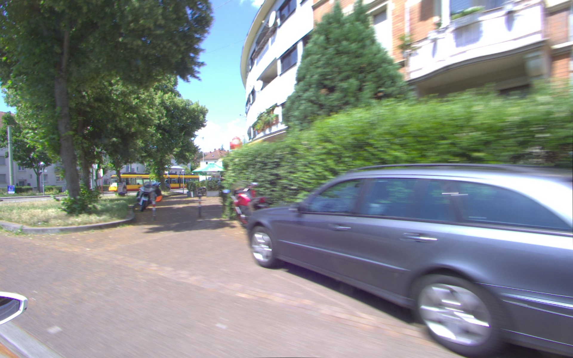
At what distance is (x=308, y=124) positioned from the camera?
7341 mm

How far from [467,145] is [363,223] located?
2158mm

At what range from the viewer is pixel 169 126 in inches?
1149

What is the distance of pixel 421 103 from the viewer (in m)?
4.80

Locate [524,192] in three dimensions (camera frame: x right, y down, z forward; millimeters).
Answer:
(1747, 56, 2156)

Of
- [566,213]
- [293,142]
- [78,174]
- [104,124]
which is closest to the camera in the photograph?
[566,213]

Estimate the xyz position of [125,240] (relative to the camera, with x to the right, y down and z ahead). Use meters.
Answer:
(-3.66, 1.22, 6.64)

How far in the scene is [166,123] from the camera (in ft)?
95.1

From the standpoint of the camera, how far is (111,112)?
15576mm

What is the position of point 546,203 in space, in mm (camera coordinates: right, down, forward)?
(1826, 127, 2060)

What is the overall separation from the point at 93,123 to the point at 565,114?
64.0 ft

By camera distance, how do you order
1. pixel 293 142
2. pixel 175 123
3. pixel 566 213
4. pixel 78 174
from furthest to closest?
pixel 175 123 → pixel 78 174 → pixel 293 142 → pixel 566 213

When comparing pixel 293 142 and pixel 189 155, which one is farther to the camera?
pixel 189 155

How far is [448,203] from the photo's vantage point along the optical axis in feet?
8.32

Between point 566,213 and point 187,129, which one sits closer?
point 566,213

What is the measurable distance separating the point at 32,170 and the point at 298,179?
6562cm

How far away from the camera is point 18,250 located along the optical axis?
600cm

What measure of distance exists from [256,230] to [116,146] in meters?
14.1

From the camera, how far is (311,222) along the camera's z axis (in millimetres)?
3634

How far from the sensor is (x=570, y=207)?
6.36ft

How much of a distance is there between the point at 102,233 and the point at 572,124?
30.4ft

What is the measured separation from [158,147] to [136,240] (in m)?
27.7

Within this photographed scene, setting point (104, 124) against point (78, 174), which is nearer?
point (78, 174)
